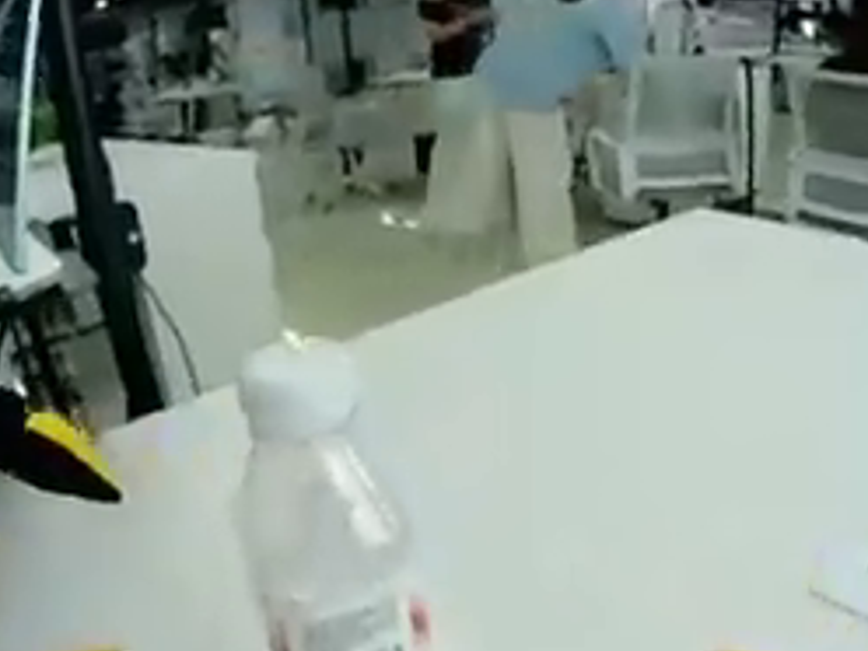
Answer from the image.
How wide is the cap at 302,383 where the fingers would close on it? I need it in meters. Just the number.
0.032
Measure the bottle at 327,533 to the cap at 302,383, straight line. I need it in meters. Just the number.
0.045
